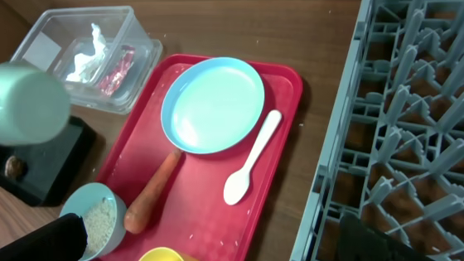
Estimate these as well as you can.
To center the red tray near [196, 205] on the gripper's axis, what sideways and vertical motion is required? Left: 0.8 inches, down: 7.9 inches.
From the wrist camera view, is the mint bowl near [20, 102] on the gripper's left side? Yes.
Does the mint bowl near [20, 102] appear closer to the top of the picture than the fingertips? Yes.
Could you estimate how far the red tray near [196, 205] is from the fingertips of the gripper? About 12.6 inches.
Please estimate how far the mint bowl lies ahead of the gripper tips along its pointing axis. About 9.4 inches.
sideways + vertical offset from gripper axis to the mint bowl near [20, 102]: Left: 9.2 inches, down: 1.3 inches.
